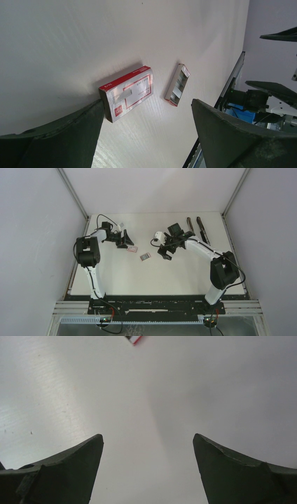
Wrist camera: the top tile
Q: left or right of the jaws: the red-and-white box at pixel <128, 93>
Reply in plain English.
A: To reach the red-and-white box at pixel <128, 93>, the hand has to go left.
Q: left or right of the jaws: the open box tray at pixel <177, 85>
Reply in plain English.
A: To reach the open box tray at pixel <177, 85>, the hand has to go right.
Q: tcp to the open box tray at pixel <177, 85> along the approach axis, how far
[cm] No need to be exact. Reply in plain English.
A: The gripper's remaining advance to be level with the open box tray at pixel <177, 85> is 8 cm.
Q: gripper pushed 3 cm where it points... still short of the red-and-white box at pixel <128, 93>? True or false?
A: False.
